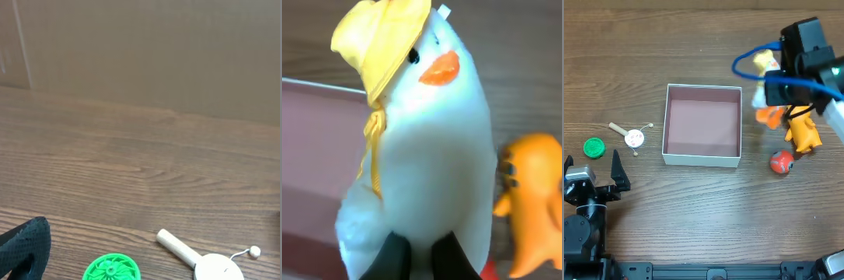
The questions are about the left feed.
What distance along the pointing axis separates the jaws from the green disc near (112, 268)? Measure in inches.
About 3.4 in

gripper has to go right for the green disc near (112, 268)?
Nope

